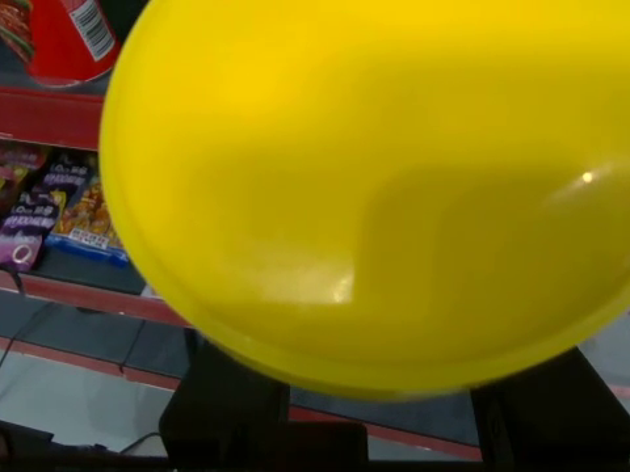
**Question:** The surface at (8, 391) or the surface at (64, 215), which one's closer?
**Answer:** The surface at (64, 215)

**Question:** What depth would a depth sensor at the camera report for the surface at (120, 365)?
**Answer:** Roughly 105 cm

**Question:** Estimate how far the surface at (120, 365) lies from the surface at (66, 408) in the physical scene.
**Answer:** Roughly 20 cm

